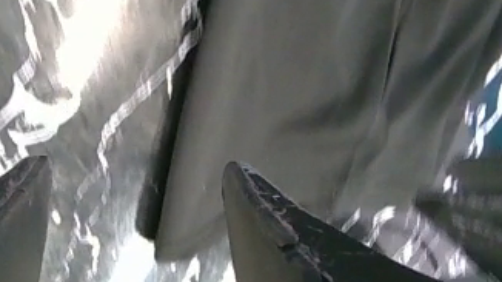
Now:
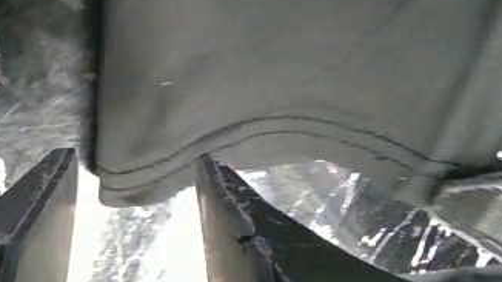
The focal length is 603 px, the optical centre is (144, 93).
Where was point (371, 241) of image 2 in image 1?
hidden
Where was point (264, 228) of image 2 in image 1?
on the gripper
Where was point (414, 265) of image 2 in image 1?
out of view
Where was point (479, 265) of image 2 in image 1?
out of view
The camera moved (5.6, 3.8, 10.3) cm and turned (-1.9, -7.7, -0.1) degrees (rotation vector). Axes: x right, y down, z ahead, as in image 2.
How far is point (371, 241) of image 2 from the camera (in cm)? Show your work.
Match in image 1: hidden, so can't triangulate
Depth by eye ≈ 27.5 cm
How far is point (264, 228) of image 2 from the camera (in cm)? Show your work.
Match in image 1: it moves with the camera, so can't triangulate
Depth by eye ≈ 9.6 cm
